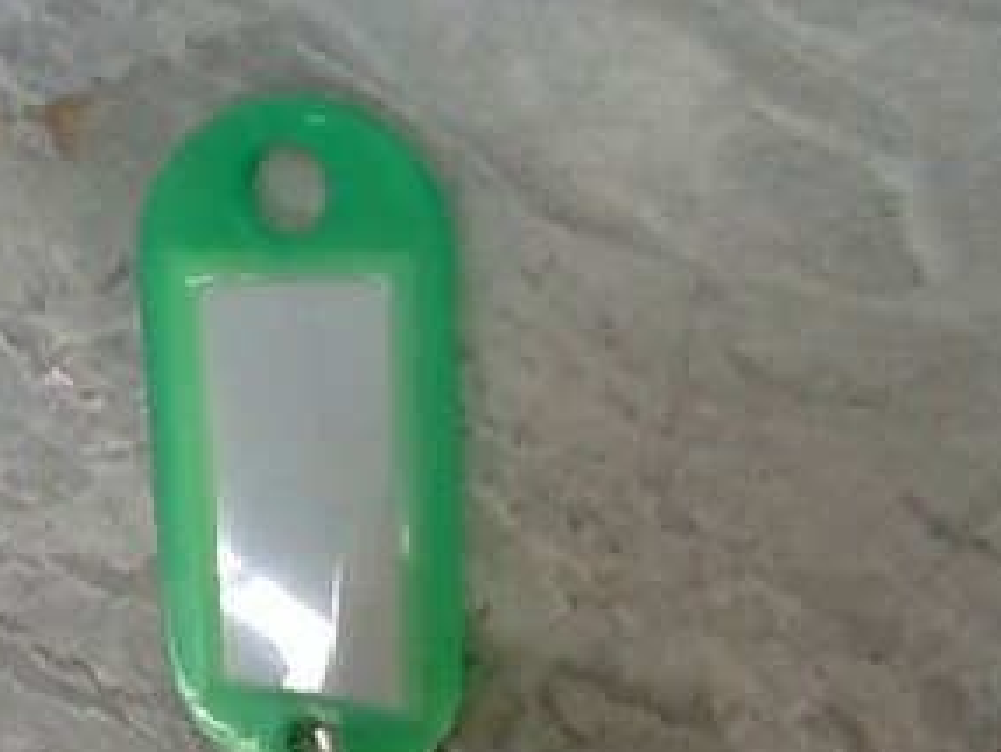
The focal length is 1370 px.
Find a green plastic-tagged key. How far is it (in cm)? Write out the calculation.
Position in the image: (292, 334)
Edge pixels: (157, 450), (457, 439)
Size in the image = √((457 − 157)² + (450 − 439)²) = 300 px
Actual size ≈ 2.1 cm
Depth = focal length × actual size ÷ size in the image = 1370 × 2.1 ÷ 300 = 9.6 cm
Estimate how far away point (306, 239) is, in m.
0.089
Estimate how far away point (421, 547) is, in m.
0.091
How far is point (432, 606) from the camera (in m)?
0.092
